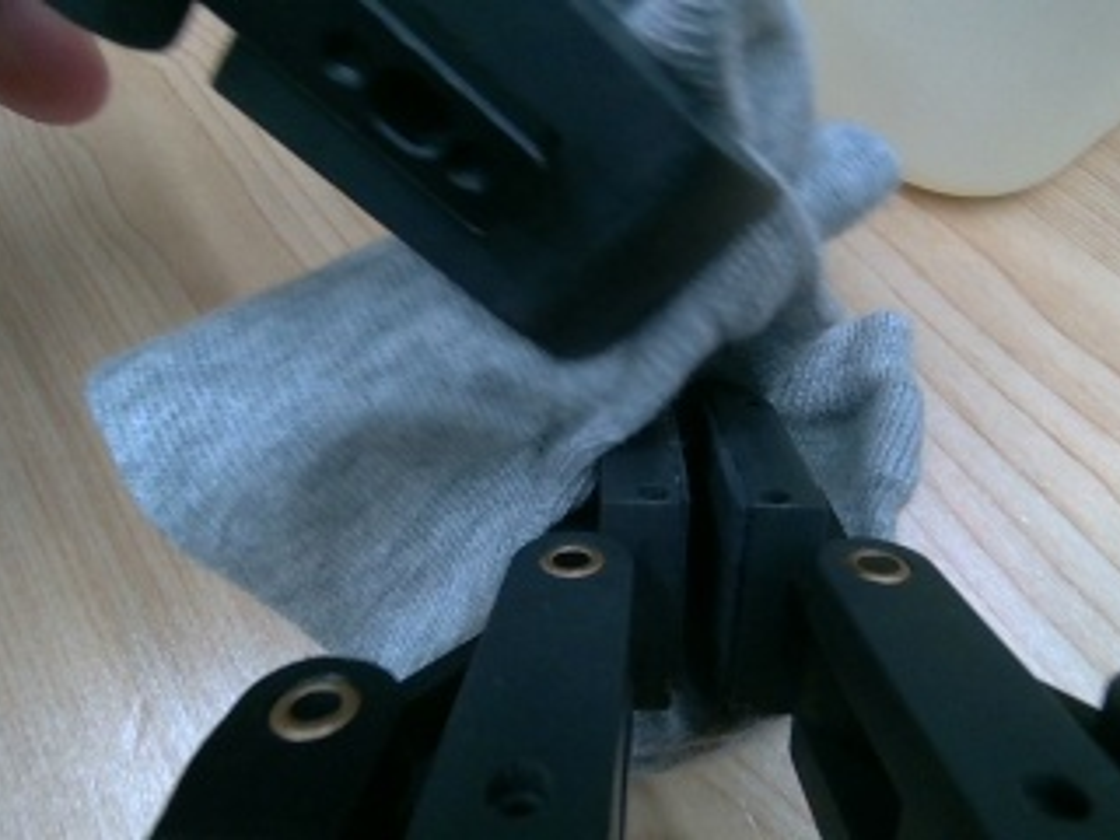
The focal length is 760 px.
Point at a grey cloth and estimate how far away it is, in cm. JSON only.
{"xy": [400, 474], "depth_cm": 8.1}
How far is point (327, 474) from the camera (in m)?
0.07
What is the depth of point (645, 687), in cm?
7.3
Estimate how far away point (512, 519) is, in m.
0.08
